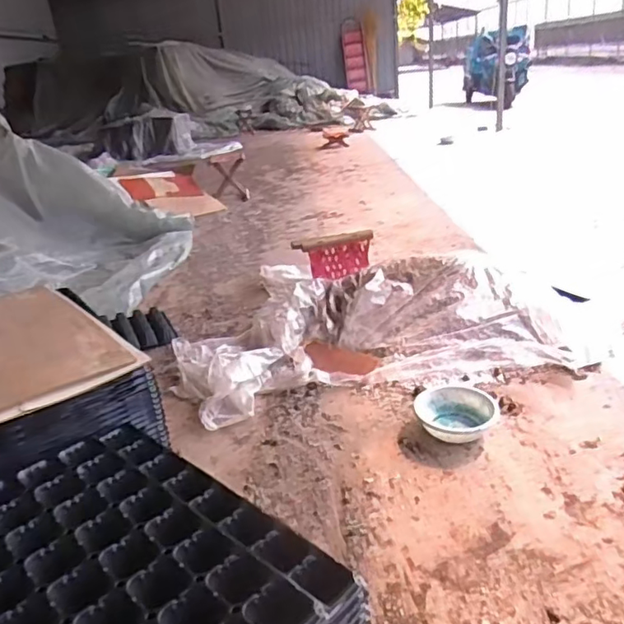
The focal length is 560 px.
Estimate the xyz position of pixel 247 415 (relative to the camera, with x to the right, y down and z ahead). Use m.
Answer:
(-0.174, 0.278, 1.513)

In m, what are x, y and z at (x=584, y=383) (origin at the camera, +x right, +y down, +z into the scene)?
(0.760, 0.199, 1.570)

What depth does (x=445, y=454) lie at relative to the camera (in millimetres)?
1312

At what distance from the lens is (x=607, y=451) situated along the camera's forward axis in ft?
4.258

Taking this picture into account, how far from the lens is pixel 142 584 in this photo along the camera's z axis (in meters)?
0.604

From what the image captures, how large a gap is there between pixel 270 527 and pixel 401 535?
50.4 centimetres

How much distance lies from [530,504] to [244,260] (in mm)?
1973

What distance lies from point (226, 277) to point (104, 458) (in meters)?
1.872

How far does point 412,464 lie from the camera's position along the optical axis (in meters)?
1.287

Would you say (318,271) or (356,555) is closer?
(356,555)

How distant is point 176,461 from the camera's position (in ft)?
2.653

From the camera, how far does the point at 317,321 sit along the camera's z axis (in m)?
1.849

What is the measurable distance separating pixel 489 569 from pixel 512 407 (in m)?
0.536

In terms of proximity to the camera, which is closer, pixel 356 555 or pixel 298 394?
pixel 356 555

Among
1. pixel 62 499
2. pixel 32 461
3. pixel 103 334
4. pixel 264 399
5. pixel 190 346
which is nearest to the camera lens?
pixel 62 499

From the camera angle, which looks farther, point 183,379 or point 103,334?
point 183,379

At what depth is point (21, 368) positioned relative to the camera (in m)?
0.895

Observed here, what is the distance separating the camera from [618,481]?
1.196 m

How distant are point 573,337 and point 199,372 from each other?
114.2 centimetres

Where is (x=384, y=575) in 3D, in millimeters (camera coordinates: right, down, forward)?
(130, 476, 1017)

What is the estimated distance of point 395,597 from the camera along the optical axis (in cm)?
97.5

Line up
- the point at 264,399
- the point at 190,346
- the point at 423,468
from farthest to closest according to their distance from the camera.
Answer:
1. the point at 190,346
2. the point at 264,399
3. the point at 423,468

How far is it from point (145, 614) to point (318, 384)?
1.080 meters
